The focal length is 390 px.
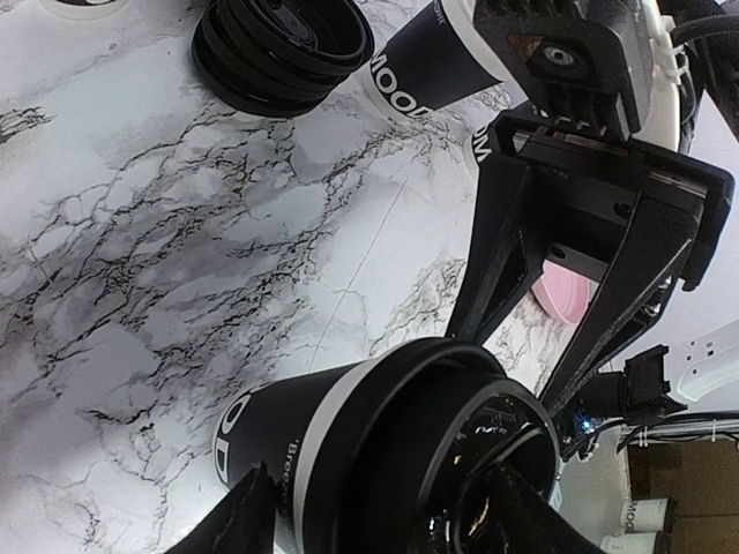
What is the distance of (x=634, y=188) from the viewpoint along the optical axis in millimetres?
105

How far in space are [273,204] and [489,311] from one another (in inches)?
5.05

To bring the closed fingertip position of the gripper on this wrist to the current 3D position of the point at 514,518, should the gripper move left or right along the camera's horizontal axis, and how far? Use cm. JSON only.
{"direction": "right", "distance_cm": 2.9}

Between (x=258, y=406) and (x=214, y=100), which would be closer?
(x=258, y=406)

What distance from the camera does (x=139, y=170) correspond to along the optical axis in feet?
0.513

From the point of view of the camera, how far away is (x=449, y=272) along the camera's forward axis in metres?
0.307

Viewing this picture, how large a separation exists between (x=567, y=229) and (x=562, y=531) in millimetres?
128

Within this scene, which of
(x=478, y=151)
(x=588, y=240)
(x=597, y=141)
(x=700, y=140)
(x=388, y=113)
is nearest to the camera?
(x=597, y=141)

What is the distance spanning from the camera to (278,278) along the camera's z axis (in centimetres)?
20.1

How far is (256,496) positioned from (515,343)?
0.326 meters

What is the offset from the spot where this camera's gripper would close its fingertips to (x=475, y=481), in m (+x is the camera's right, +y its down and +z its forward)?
(0.022, -0.007, -0.012)

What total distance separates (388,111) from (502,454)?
0.266 metres

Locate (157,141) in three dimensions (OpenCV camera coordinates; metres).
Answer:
(-0.109, -0.071, 0.165)

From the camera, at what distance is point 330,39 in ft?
0.650

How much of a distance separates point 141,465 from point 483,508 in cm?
13.9

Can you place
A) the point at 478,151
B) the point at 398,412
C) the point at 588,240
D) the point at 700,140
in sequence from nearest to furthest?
the point at 398,412
the point at 588,240
the point at 478,151
the point at 700,140

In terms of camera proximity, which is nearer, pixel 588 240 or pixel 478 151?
pixel 588 240

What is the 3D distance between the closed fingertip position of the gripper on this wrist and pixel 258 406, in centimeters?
5.8

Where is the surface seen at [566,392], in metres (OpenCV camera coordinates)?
(0.061, 0.035, 0.112)

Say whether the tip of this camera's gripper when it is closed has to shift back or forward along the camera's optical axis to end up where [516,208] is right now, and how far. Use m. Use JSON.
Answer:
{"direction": "forward", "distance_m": 0.038}

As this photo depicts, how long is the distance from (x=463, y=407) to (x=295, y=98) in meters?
0.171

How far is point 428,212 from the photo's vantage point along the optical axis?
30.2cm

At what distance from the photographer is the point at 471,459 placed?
0.272ft

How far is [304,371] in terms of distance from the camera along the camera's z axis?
7.90 inches

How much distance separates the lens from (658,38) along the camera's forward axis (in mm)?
67

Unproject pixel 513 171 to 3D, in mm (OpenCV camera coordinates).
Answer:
(49, -41, 132)

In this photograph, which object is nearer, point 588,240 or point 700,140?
point 588,240
